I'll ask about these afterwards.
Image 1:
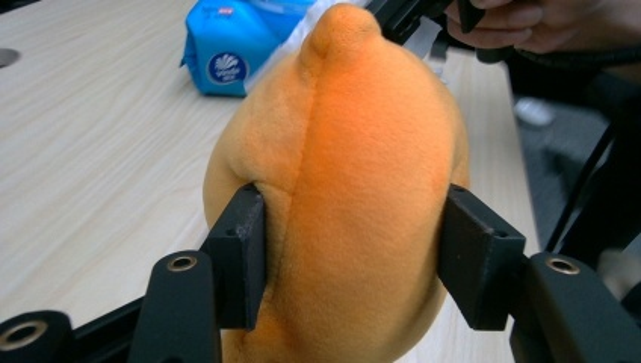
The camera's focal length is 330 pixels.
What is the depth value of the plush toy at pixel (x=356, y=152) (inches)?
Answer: 3.1
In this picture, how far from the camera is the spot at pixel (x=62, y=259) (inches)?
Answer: 7.5
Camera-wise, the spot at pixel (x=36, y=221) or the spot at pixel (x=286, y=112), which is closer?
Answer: spot at pixel (x=286, y=112)
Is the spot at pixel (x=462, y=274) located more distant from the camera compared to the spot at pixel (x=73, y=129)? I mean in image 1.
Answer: Nope
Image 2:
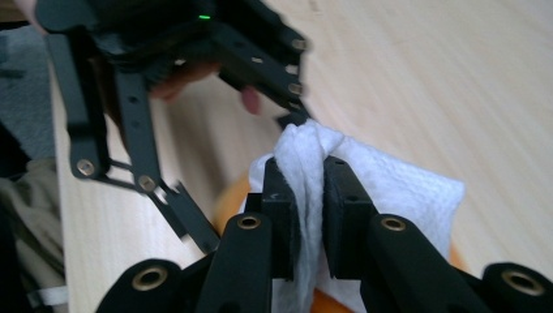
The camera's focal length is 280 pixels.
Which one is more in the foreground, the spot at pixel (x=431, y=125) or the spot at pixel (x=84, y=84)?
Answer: spot at pixel (x=84, y=84)
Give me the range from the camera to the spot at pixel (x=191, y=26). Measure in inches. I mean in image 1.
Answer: 10.6
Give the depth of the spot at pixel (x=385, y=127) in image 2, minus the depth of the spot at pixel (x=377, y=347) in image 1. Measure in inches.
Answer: 6.5
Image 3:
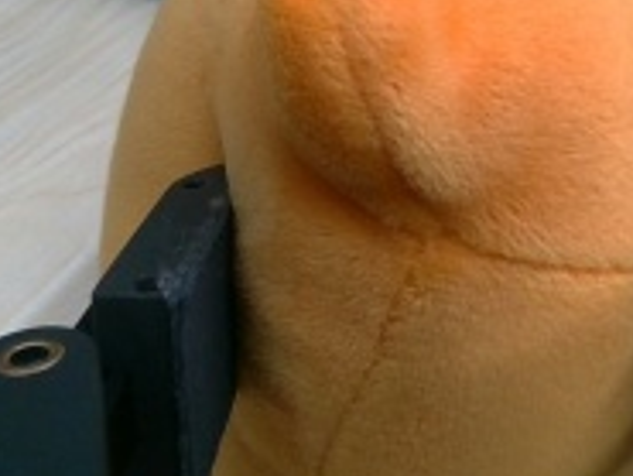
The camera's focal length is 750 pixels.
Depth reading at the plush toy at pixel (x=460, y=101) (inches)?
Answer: 2.8
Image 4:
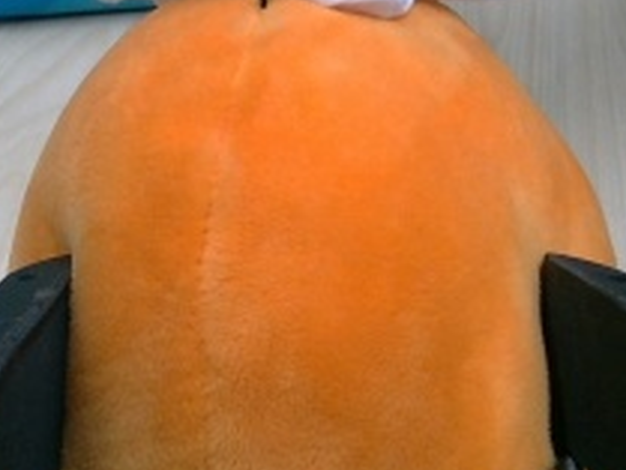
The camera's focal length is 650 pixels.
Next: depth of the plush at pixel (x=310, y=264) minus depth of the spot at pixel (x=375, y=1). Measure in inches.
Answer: -1.3
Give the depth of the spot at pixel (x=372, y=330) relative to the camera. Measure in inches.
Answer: 2.9
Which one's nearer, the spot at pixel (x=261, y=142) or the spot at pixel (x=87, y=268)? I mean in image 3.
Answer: spot at pixel (x=261, y=142)
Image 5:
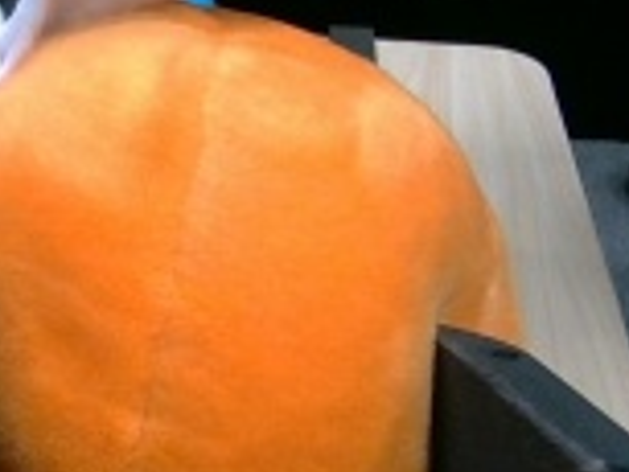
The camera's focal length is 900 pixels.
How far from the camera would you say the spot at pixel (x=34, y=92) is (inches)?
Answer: 3.5
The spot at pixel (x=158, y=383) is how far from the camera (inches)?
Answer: 3.0
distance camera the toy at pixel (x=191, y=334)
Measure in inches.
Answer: 3.1
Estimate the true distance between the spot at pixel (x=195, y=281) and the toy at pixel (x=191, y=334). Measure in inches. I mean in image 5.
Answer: 0.2
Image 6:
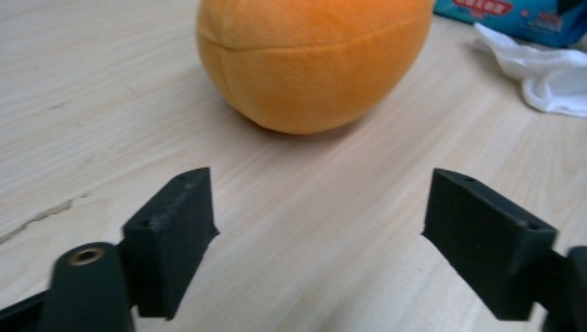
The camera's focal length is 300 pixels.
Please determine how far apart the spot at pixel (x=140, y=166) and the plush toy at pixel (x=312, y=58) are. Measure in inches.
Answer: 4.7
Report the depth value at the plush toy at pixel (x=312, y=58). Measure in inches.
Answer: 5.2
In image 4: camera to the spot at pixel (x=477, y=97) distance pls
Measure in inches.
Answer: 3.8
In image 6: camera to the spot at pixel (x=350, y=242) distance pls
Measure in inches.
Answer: 6.3
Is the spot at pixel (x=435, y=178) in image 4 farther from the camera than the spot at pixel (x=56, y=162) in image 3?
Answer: Nope
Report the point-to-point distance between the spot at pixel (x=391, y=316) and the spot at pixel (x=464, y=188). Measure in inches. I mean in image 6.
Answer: 3.4
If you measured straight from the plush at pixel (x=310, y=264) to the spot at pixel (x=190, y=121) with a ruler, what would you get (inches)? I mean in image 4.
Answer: 0.9
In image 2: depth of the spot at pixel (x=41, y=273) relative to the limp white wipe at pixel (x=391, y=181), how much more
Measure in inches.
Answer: 5.5
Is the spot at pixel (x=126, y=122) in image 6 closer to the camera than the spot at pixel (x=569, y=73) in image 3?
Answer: Nope
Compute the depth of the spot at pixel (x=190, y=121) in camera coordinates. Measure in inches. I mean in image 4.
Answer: 3.1
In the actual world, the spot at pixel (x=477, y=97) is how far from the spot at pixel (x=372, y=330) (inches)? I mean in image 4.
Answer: 1.6
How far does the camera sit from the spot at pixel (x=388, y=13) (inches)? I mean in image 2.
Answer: 12.4
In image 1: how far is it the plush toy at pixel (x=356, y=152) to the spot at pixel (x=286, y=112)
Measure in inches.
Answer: 0.9
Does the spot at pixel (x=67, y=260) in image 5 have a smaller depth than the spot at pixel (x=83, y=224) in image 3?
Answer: Yep
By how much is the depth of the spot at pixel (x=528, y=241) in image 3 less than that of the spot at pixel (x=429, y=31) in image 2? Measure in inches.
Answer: 9.2
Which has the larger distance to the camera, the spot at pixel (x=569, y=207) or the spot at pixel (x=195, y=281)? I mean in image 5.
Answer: spot at pixel (x=569, y=207)
